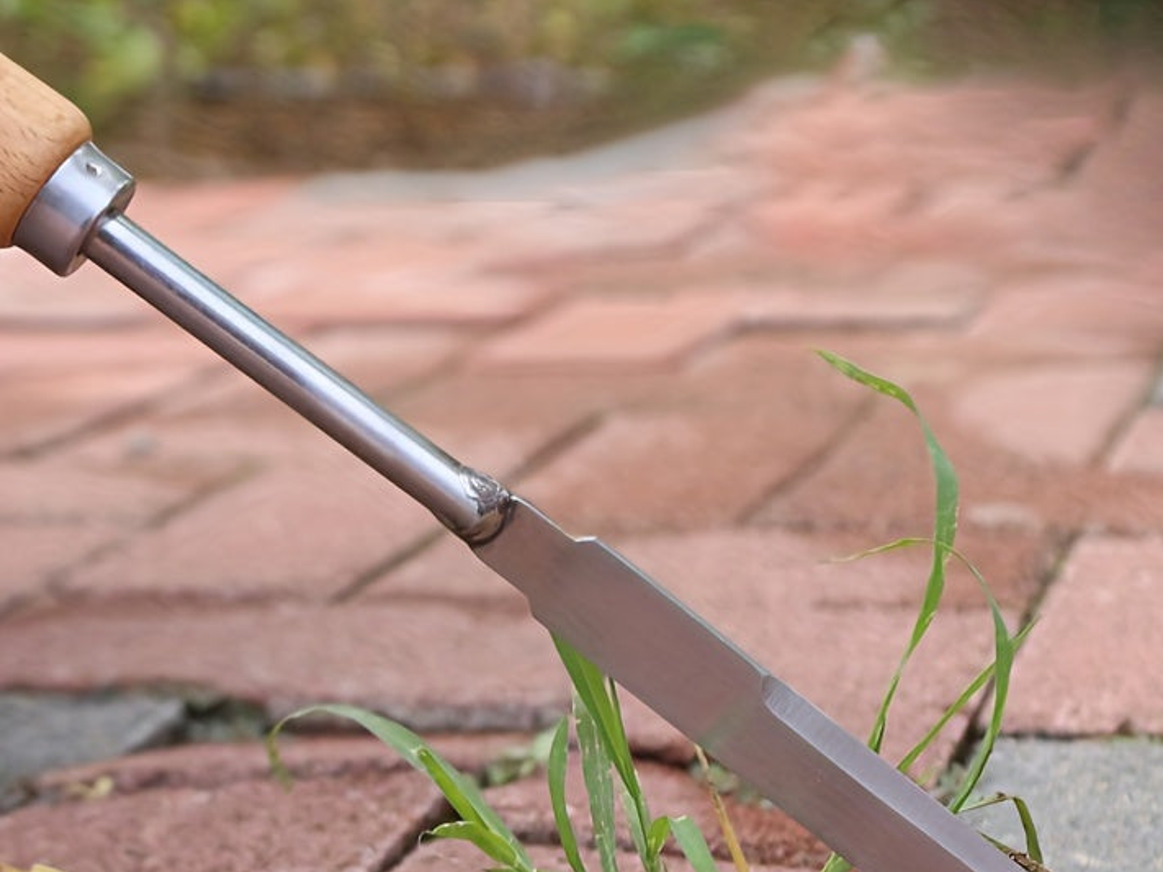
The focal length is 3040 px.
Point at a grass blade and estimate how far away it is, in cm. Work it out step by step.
Position in the image: (939, 529)
Endpoints: (880, 745), (897, 385)
Size in the image = √((897 - 880)² + (745 - 385)²) = 360 px
Physical size ≈ 7.1 cm
Distance from the camera = focal length × physical size / size in the image = 3040 × 7.1 / 360 = 60.0 cm
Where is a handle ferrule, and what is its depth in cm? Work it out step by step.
Position in the image: (72, 208)
Endpoints: (35, 256), (110, 161)
Size in the image = √((110 - 35)² + (256 - 161)²) = 121 px
Physical size ≈ 2.2 cm
Distance from the camera = focal length × physical size / size in the image = 3040 × 2.2 / 121 = 55.3 cm
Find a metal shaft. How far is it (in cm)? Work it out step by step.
Position in the image: (246, 339)
Endpoints: (44, 187), (496, 525)
Size in the image = √((496 - 44)² + (525 - 187)²) = 564 px
Physical size ≈ 10.5 cm
Distance from the camera = focal length × physical size / size in the image = 3040 × 10.5 / 564 = 56.6 cm
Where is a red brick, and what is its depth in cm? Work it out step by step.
Position in the image: (269, 537)
Endpoints: (69, 579), (426, 511)
Size in the image = √((426 - 69)² + (579 - 511)²) = 363 px
Physical size ≈ 12.8 cm
Distance from the camera = focal length × physical size / size in the image = 3040 × 12.8 / 363 = 107.2 cm
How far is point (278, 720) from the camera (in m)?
0.871
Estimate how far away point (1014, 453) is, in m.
1.098
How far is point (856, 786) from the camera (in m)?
0.576
